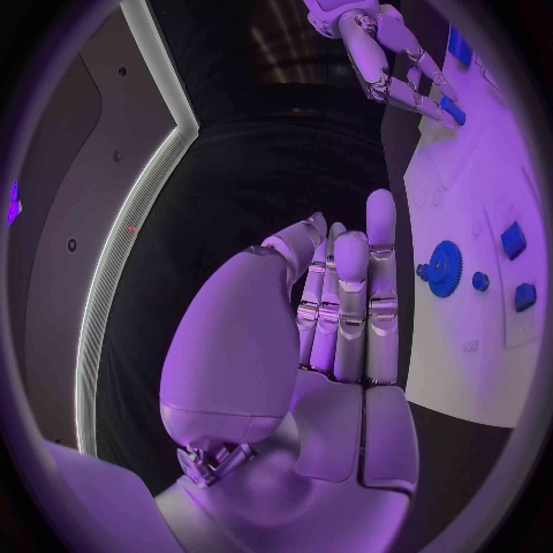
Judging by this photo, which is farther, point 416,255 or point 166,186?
point 166,186

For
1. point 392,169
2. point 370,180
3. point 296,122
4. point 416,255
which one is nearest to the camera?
point 416,255

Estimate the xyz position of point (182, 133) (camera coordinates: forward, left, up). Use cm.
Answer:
(111.0, 93.1, 111.5)

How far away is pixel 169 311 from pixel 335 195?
3.324 feet

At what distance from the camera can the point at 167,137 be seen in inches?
40.16

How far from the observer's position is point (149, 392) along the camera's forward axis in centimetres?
63.0

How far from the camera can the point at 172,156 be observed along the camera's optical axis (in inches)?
43.57

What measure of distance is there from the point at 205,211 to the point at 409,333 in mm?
1026

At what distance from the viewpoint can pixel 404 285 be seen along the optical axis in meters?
0.258

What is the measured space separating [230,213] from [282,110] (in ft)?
2.775

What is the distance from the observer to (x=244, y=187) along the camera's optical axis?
2.796 feet

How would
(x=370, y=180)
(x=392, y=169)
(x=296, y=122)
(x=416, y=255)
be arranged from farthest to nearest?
(x=296, y=122) > (x=370, y=180) > (x=392, y=169) > (x=416, y=255)

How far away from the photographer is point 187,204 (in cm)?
93.5

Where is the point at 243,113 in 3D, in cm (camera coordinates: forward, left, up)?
(107.8, 30.9, 114.7)

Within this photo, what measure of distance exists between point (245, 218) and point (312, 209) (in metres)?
0.341

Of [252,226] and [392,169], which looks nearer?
[392,169]

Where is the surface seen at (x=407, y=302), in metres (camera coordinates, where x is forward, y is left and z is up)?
(0.241, -0.246, -0.039)

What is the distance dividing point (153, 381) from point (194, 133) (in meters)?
1.723

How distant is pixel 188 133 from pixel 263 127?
0.815 meters

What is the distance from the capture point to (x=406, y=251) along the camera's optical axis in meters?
0.262

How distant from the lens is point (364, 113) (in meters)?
0.761

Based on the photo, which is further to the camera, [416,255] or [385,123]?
[385,123]

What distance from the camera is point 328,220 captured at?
0.691m
